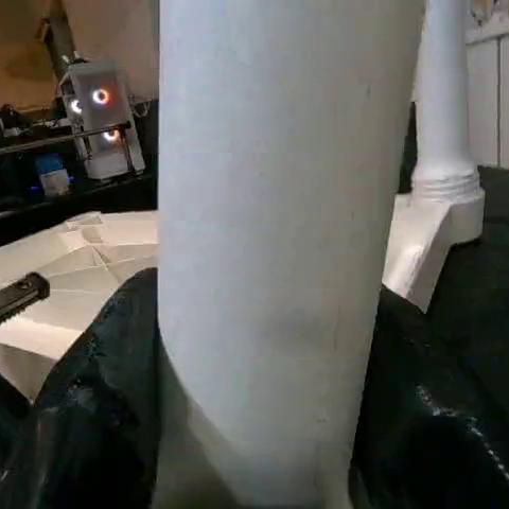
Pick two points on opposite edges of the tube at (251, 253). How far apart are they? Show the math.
Real span ≈ 3.7 cm
Endpoints: (161, 253), (384, 255)
Span in the image = √((384 − 161)² + (255 − 253)²) = 223 px
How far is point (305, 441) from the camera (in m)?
0.071
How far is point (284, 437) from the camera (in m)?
0.070
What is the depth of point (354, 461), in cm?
7.9
